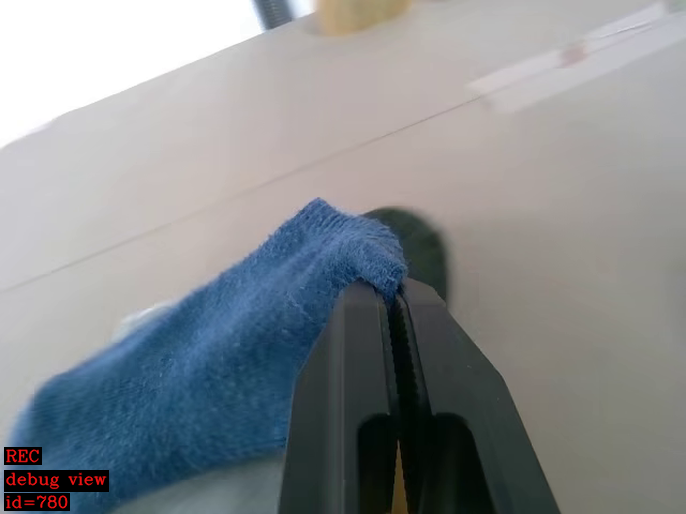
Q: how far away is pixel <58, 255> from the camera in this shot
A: 32.8 cm from the camera.
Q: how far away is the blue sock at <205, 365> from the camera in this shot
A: I'd estimate 12.6 cm.
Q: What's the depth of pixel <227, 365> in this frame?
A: Around 12.0 cm.
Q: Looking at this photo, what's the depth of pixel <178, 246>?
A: Roughly 28.0 cm from the viewpoint.
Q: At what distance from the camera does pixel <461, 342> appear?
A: That's 7.0 cm.
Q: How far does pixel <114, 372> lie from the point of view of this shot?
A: Estimated at 15.6 cm.
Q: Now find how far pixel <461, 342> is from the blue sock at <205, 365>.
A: About 8.4 cm, straight-line.
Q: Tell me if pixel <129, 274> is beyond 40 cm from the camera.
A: No
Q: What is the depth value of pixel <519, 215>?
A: Depth: 20.0 cm.
